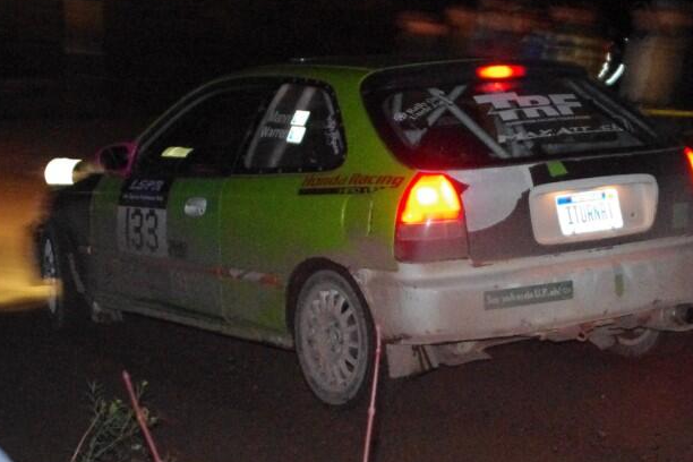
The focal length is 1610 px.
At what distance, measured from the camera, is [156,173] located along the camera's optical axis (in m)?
8.39

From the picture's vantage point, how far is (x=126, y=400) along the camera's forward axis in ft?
24.6

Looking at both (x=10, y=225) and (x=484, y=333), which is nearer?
(x=484, y=333)

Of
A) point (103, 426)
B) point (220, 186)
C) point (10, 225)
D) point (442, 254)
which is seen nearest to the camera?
point (103, 426)

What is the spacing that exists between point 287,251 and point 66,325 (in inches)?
97.3

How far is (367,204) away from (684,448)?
166cm

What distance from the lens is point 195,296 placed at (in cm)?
798

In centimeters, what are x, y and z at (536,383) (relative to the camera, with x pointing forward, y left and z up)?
(757, -89, -72)

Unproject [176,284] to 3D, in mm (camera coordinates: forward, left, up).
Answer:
(8115, 856, -270)

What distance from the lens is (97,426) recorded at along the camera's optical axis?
5520 mm

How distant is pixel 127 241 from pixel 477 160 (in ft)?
8.10

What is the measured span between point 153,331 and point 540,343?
2.37 meters

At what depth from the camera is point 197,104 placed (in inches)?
329

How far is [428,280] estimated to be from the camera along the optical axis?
21.6ft

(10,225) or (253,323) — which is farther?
(10,225)

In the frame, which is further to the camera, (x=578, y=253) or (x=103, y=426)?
(x=578, y=253)

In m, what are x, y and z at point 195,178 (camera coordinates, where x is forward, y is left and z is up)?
(8.03, 0.75, 0.26)

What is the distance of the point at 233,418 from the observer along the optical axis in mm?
7288

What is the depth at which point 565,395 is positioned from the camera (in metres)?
7.29

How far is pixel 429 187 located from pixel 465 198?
0.16 meters

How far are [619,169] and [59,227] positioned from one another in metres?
3.68

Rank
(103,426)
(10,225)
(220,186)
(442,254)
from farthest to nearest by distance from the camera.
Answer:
(10,225) → (220,186) → (442,254) → (103,426)

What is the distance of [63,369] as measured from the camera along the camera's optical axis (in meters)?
8.39
